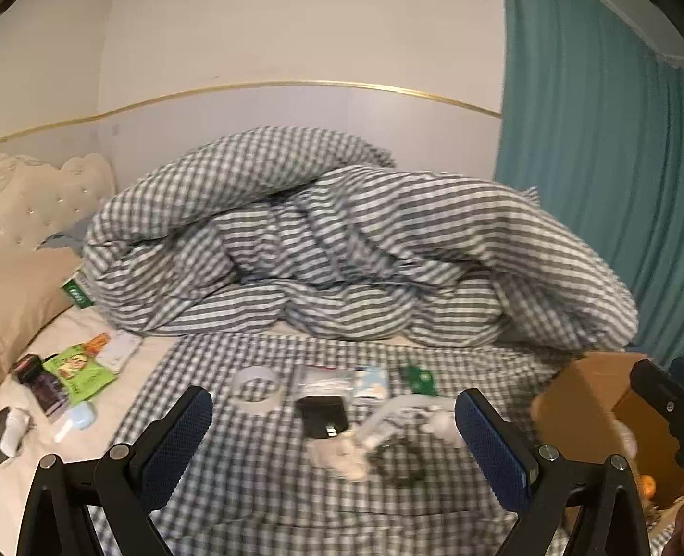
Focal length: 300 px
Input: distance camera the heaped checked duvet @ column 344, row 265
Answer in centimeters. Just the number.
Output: 52.7
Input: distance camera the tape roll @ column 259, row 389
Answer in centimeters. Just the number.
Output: 44.3
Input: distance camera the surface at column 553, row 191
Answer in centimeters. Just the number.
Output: 132.2
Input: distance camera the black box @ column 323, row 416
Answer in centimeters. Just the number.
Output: 35.9
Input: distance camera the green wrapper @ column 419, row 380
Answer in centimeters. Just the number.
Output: 44.4
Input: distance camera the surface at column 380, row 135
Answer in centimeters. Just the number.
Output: 120.3
